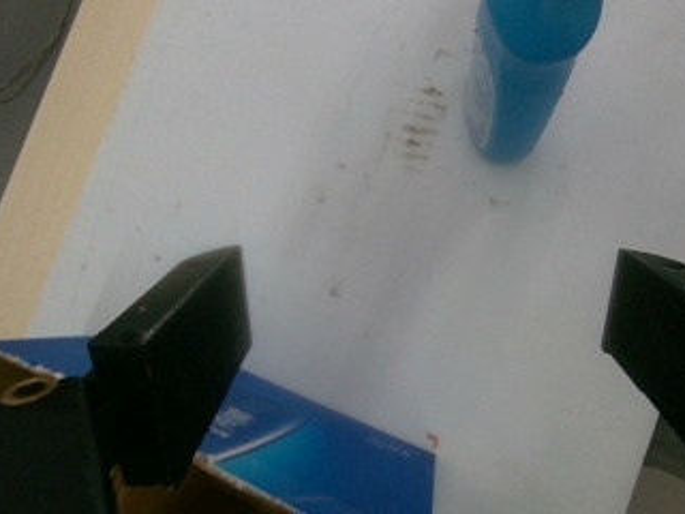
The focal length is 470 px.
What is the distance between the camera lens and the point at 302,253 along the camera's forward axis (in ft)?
1.249

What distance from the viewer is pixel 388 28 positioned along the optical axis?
384 millimetres

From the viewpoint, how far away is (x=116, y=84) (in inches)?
17.30

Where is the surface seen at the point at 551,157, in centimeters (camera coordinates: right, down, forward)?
(16.2, -7.7, 34.7)

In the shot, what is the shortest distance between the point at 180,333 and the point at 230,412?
0.732 feet

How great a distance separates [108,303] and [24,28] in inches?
52.05

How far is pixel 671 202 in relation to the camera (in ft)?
1.069

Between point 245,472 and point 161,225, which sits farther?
point 161,225

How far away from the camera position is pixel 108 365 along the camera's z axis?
0.228ft

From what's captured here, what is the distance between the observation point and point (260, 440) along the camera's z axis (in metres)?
0.259

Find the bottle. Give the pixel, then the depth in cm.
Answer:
(527, 76), 22.1 cm

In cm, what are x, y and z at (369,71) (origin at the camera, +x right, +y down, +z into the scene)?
(2.3, -15.3, 38.4)

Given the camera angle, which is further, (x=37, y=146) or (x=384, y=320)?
(x=37, y=146)

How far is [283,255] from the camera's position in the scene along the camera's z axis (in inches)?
15.11

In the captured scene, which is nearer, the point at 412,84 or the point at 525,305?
the point at 525,305

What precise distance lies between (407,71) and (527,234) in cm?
16.4

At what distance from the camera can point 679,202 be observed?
0.324m

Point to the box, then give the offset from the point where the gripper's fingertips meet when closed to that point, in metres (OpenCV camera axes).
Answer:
(290,437), offset (-0.049, 0.099, 0.164)

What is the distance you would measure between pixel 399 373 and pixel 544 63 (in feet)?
0.780
